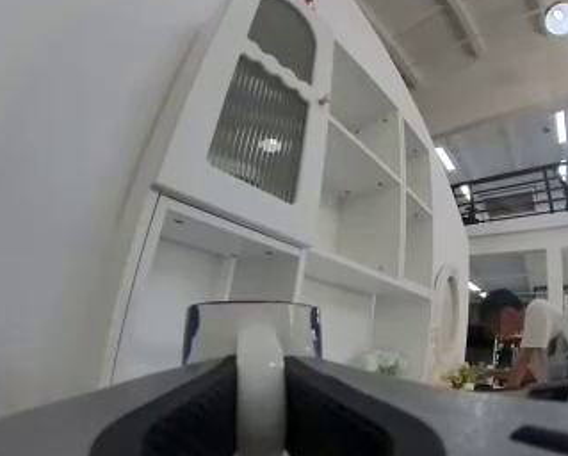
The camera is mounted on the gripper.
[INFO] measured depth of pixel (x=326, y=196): 95.3 cm
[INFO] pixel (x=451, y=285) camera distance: 184.7 cm
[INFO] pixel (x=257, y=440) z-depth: 8.9 cm
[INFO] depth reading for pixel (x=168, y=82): 59.9 cm
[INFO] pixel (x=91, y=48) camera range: 47.1 cm
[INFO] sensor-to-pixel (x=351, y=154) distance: 72.3 cm
